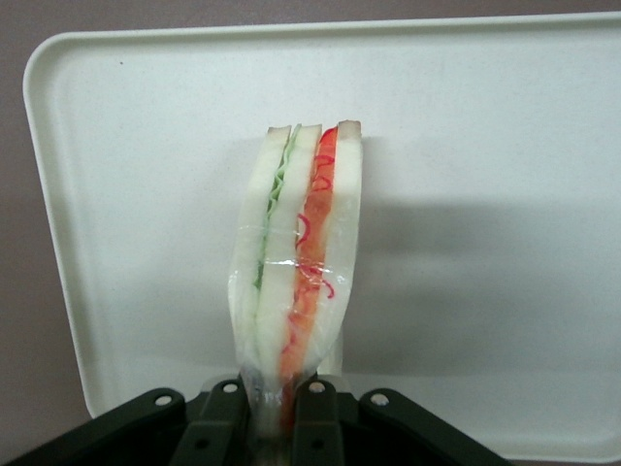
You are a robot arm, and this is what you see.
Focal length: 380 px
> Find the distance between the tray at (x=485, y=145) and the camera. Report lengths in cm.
21.0
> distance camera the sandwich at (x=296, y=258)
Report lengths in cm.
13.6
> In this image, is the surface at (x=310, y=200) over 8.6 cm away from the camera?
yep
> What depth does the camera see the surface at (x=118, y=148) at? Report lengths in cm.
22.5
